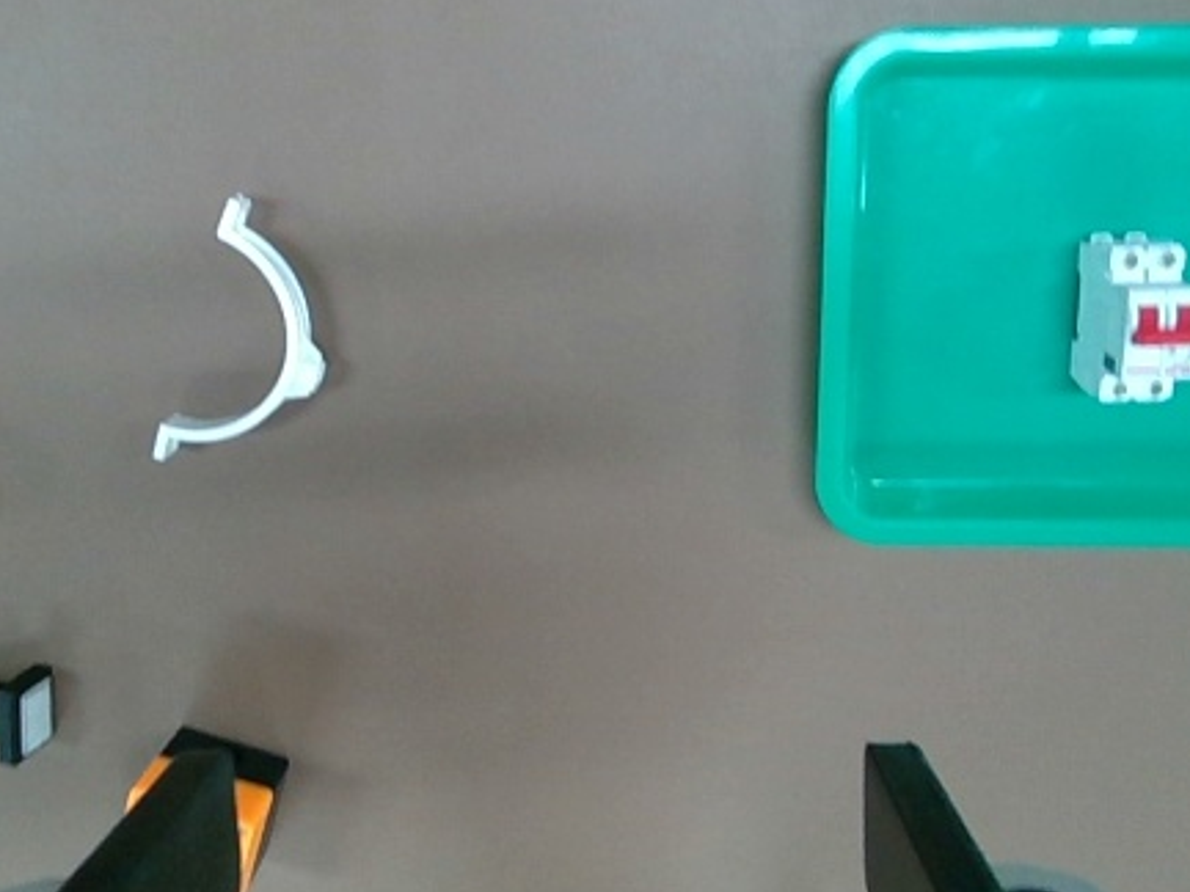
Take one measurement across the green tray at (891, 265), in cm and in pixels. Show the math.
Real size ≈ 26.5 cm
Edges: (1155, 26), (1155, 546)
Size in pixels = 546 − 26 = 520 px
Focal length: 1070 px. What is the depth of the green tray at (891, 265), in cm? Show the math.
Depth = focal length × real size / size in pixels = 1070 × 26.5 / 520 = 54.5 cm
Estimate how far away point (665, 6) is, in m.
0.531
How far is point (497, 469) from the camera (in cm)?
59.6
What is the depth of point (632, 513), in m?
0.599
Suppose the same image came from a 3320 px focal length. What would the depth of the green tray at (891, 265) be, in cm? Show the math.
Depth = focal length × real size / size in pixels = 3320 × 26.5 / 520 = 169.2 cm
